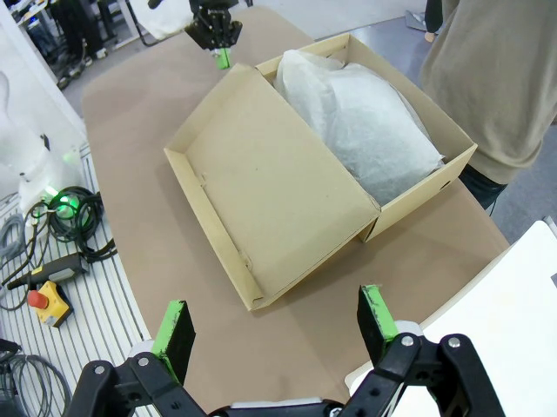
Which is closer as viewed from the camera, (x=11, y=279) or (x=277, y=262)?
(x=277, y=262)

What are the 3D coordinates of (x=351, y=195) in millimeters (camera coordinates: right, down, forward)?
(92, -24, 393)

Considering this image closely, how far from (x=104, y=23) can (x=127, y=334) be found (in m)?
3.102

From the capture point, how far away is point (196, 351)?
429 millimetres

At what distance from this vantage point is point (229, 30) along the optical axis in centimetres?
50.9

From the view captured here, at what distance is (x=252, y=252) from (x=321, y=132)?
0.716ft

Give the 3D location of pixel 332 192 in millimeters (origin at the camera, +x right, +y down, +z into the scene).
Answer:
(69, -29, 407)

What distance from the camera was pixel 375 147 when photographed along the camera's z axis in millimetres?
458

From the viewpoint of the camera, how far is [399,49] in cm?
207.3

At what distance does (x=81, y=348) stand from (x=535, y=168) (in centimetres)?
234.3

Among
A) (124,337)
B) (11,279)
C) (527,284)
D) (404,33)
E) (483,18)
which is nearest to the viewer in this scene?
(527,284)

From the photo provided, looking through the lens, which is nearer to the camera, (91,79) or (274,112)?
(274,112)

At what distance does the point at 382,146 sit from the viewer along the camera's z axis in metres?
0.453

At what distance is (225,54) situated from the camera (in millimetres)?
531

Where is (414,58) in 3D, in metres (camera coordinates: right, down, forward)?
(1.026, -1.183, 2.022)

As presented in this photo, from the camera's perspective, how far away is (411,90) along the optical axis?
47.9cm

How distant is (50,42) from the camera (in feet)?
7.523

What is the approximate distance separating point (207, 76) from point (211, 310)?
1.732 feet

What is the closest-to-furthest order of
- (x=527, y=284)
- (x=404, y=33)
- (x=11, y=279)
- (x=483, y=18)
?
(x=527, y=284) < (x=483, y=18) < (x=11, y=279) < (x=404, y=33)

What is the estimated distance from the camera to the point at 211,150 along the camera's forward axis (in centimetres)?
53.8

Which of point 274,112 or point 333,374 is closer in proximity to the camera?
point 333,374

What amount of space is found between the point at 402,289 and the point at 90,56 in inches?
125.02

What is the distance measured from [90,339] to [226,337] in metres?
0.373
